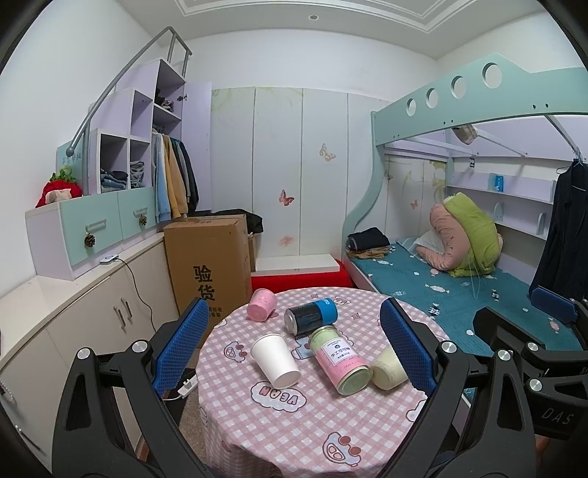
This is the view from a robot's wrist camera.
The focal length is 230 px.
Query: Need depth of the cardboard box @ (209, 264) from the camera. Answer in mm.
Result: 1167 mm
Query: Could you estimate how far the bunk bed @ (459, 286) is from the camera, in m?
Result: 1.148 m
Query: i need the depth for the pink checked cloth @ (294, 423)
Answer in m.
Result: 0.259 m
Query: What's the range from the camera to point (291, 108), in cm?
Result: 167.1 cm
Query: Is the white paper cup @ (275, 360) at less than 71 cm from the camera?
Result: Yes
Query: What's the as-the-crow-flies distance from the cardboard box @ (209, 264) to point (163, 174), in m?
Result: 0.631 m
